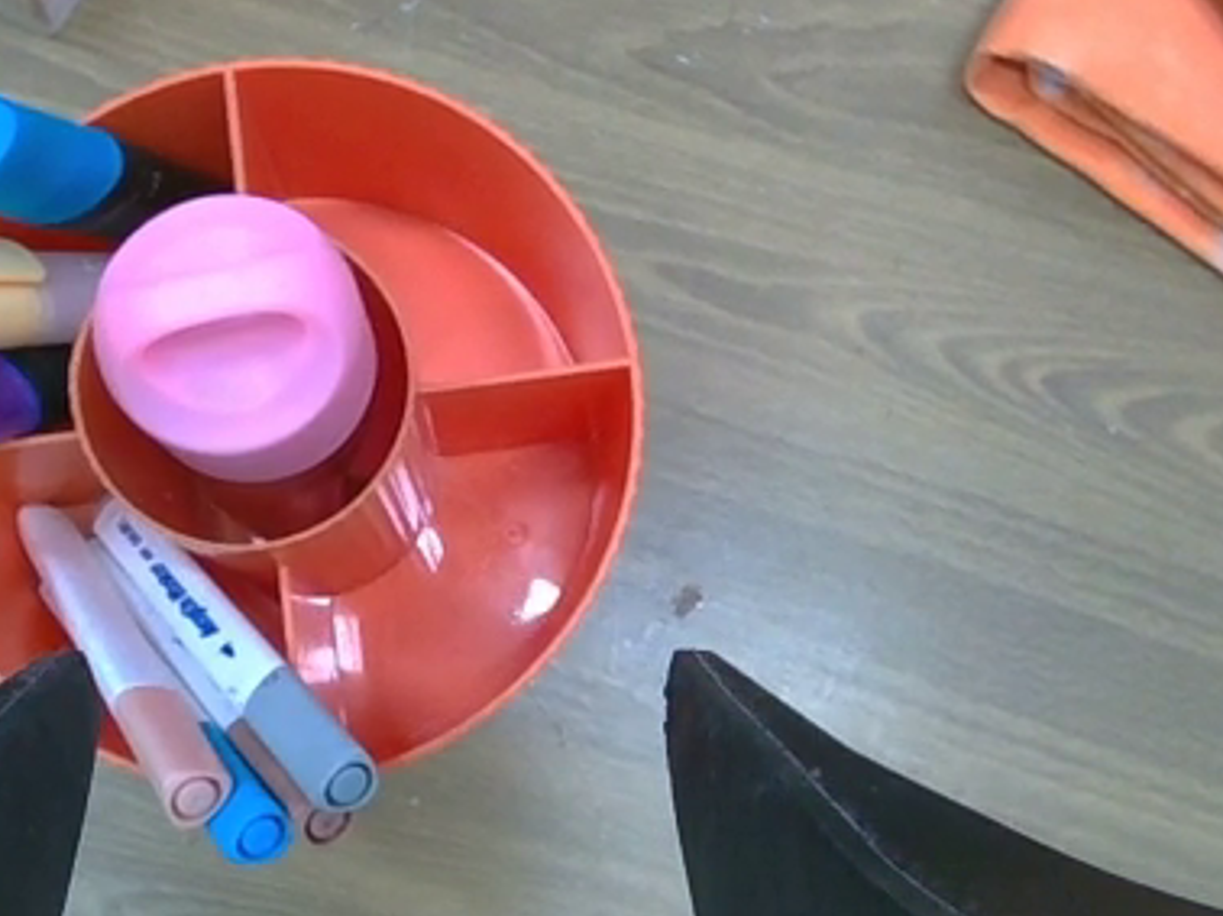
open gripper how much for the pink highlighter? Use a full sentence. The estimated width of the pink highlighter is 0.047 m.
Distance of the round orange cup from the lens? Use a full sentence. The camera is separated from the round orange cup by 0.332 m.
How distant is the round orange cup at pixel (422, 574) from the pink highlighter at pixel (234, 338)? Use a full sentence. A straight line from the pink highlighter at pixel (234, 338) to the round orange cup at pixel (422, 574) would be 0.152 m long.
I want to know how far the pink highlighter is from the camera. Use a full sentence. The pink highlighter is at a depth of 0.188 m.
